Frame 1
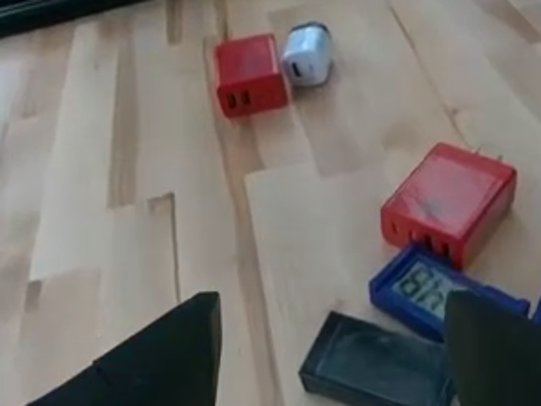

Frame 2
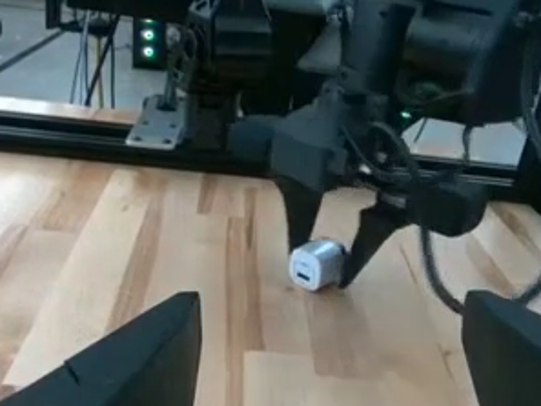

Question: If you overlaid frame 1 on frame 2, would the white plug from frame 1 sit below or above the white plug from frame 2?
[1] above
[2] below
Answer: [1]

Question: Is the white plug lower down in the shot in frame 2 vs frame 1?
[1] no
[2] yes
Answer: [2]

